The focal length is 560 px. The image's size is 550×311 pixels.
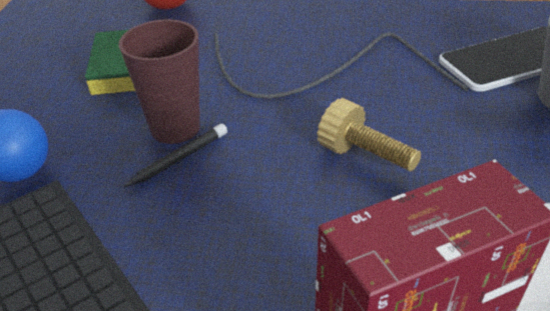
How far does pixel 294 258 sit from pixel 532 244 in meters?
0.237

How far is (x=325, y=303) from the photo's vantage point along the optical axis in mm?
246

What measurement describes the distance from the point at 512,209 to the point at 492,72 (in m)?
0.428

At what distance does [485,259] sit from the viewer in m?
0.219

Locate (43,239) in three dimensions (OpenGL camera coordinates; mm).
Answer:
(-188, -68, -446)

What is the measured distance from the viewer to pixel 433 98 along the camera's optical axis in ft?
1.968

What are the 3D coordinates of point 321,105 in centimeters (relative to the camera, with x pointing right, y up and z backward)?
(4.8, 5.2, -59.7)

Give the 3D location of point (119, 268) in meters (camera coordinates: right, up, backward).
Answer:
(-0.119, -0.087, -0.425)

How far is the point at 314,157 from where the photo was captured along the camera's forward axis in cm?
53.5

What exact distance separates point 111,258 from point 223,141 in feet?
0.572

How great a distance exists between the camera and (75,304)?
0.398 meters

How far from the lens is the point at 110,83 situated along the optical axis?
24.24 inches

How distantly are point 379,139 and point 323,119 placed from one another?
53mm

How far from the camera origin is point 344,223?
0.732 ft

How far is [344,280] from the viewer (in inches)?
8.51

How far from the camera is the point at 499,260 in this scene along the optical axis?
225 mm
